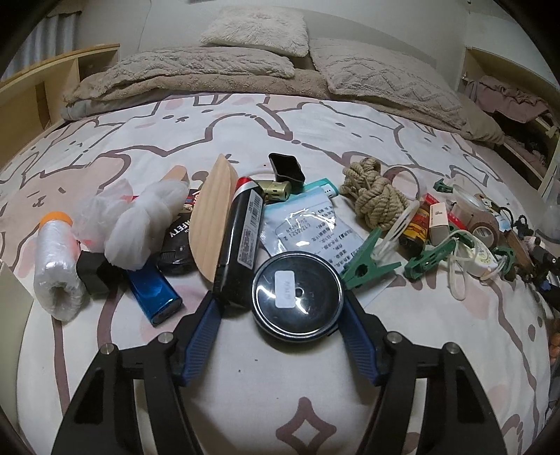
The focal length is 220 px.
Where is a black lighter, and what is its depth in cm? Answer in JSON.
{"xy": [238, 253], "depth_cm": 10.9}
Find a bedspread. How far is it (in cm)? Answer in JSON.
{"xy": [263, 395], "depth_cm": 8.0}
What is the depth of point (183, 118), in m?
0.325
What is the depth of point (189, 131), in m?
0.281
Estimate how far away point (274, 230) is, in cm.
13.7
